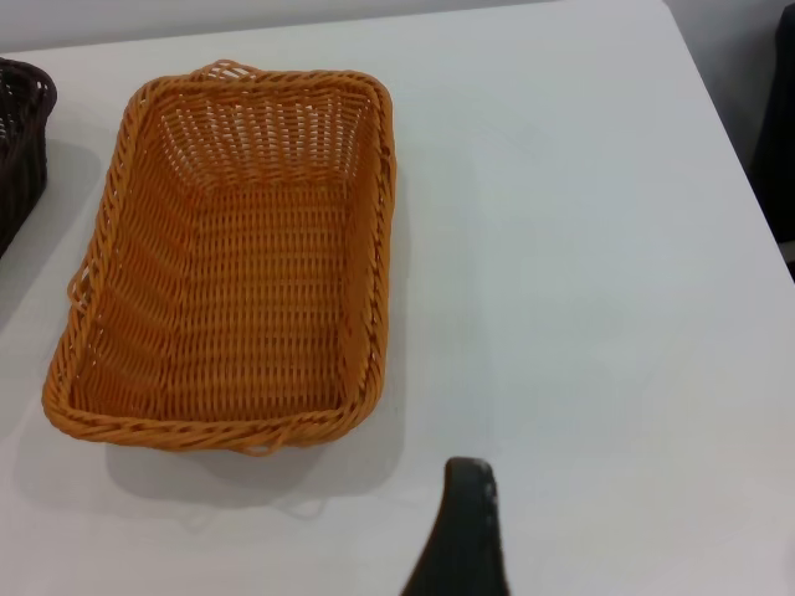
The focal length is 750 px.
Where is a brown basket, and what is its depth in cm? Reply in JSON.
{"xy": [229, 261], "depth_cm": 57.7}
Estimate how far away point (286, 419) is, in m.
0.416
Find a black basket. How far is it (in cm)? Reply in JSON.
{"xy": [22, 135], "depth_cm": 57.4}
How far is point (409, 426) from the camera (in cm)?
49.7
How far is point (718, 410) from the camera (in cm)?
49.5
